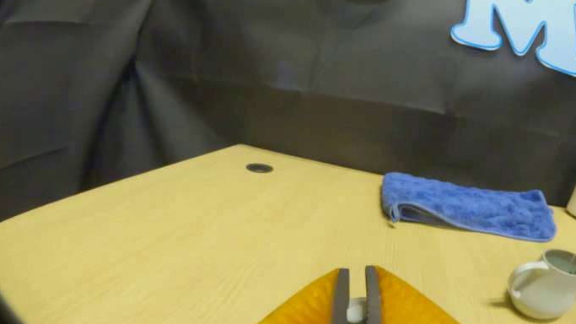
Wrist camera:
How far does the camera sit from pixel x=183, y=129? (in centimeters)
74.7 cm
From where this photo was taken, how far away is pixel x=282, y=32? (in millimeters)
588 mm
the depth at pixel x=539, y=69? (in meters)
0.386 m
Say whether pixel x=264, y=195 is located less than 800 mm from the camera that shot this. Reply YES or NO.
YES
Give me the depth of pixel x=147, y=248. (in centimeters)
25.2 cm
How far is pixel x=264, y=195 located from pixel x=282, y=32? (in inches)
17.4 in
